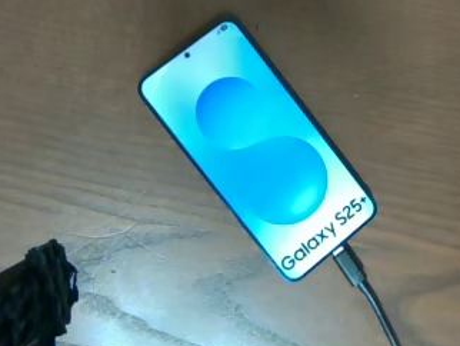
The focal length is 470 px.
tool tip to the phone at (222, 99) along axis	7.5 inches
the phone lateral offset from the jaws	1.3 inches left
